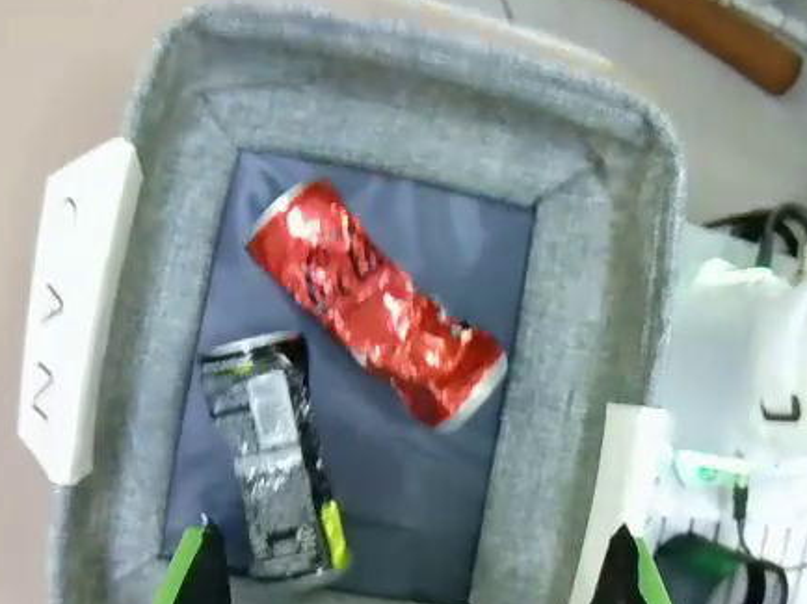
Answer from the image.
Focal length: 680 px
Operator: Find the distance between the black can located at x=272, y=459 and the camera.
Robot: Depth: 28.5 centimeters.
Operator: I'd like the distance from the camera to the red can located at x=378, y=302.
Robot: The camera is 29.4 centimeters from the red can located at x=378, y=302.
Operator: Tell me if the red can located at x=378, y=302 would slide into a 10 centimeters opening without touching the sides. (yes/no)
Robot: Yes.
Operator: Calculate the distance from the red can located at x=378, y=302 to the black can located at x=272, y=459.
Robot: It comes to 8.2 centimeters.
